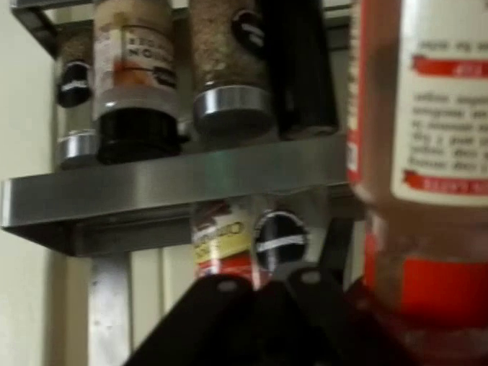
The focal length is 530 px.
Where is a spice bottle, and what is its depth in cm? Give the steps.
Pixel: (133, 24)
Edge pixels: (96, 80), (175, 75)
Apparent span = √((175 - 96)² + (80 - 75)²) = 79 px
Actual span ≈ 4.1 cm
Depth = focal length × actual span / apparent span = 530 × 4.1 / 79 = 27.5 cm
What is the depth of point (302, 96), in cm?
30.5
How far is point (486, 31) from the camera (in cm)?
9.1
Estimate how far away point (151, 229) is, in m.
0.320
